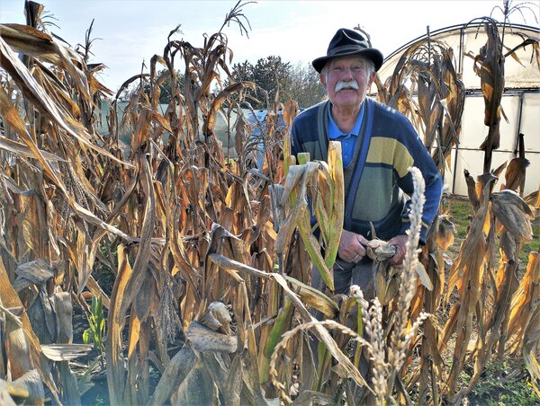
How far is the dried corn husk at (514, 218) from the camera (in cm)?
154.4
